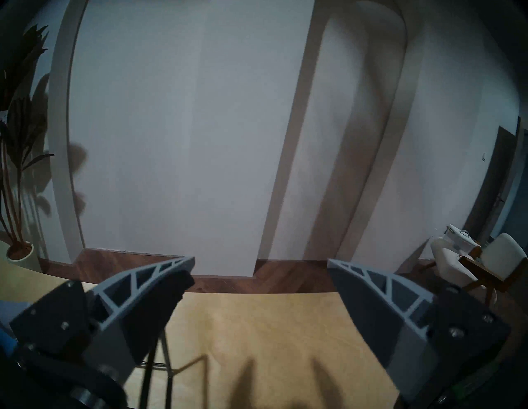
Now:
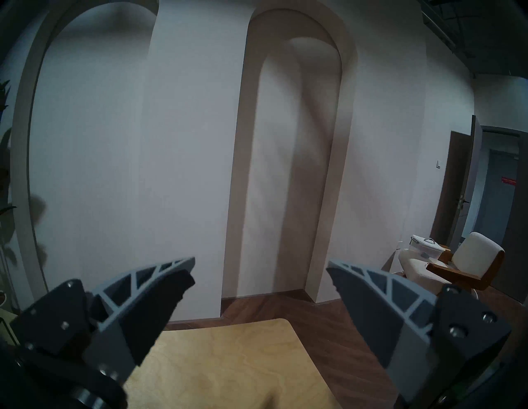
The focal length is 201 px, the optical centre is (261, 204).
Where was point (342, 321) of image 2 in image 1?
hidden
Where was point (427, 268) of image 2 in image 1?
[460, 260]
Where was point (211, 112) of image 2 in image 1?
[272, 68]
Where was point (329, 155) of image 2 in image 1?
[384, 128]
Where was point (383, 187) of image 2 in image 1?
[433, 171]
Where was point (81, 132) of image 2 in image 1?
[129, 80]
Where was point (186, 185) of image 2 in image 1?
[238, 144]
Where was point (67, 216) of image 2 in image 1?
[110, 167]
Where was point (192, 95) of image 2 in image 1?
[254, 48]
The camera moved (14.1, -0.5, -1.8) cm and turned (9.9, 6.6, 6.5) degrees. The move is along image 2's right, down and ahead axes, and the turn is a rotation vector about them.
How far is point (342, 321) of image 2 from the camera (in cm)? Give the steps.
In image 1: hidden, so can't triangulate
Depth by eye ≈ 145.0 cm
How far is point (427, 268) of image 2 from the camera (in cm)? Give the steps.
In image 1: (460, 260)
Lens distortion: too large to triangulate
Depth by eye ≈ 132.7 cm
